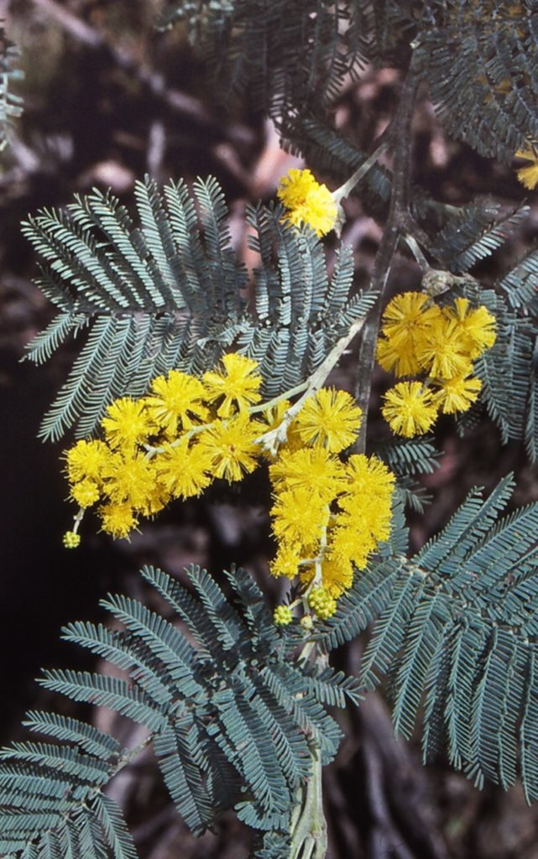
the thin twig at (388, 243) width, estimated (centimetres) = 0.2
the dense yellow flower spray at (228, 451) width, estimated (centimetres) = 3.5
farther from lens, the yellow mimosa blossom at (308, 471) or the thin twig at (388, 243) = thin twig
